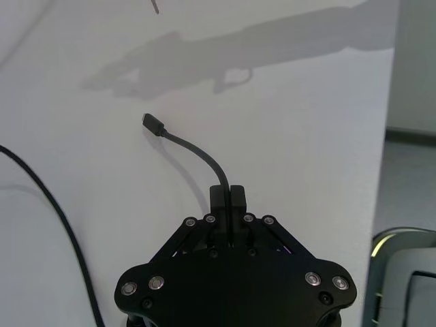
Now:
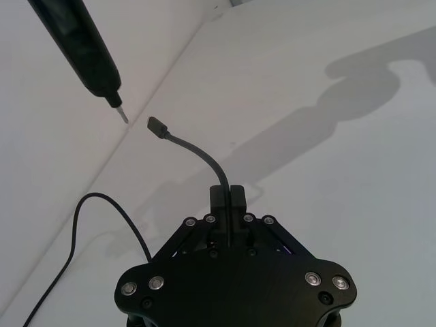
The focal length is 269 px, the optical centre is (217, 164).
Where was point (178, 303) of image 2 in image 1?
on the gripper
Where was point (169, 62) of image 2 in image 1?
out of view
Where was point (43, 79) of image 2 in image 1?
out of view
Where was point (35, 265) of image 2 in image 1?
out of view
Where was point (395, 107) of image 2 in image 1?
[317, 63]
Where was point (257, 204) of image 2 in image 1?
[166, 162]
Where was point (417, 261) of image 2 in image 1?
[327, 222]
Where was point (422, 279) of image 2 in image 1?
[330, 240]
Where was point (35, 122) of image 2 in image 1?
out of view
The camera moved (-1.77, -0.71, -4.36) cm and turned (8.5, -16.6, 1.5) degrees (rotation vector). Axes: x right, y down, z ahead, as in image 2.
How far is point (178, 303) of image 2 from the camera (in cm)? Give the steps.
In image 1: it moves with the camera, so can't triangulate
Depth ≈ 9.4 cm
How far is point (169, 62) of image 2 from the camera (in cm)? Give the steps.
In image 1: out of view, so can't triangulate
Depth ≈ 64.9 cm
